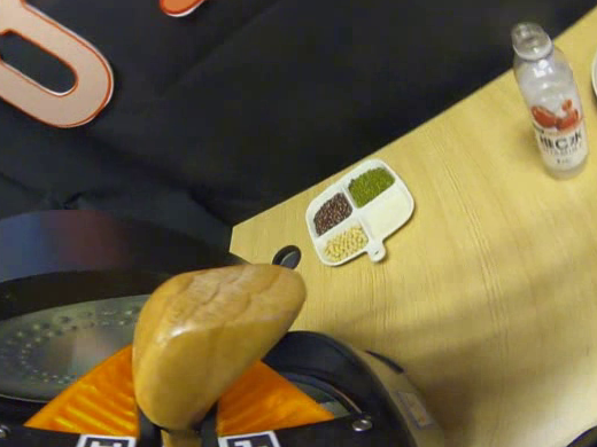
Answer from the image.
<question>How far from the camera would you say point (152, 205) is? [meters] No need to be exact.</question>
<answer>roughly 0.67 metres</answer>
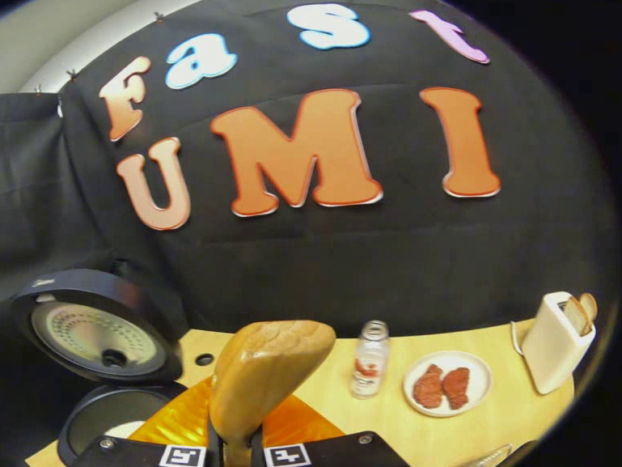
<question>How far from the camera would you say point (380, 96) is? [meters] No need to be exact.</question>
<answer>roughly 0.50 metres</answer>
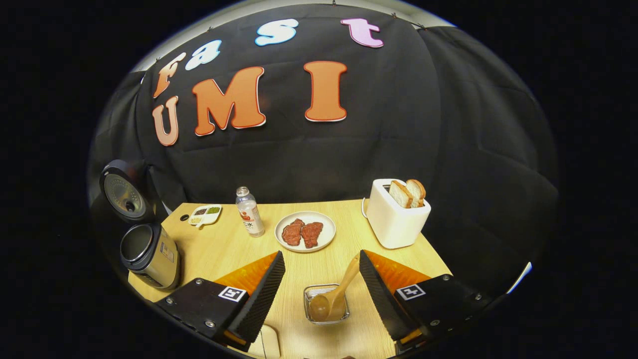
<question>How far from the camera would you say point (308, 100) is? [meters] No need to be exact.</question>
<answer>roughly 0.53 metres</answer>
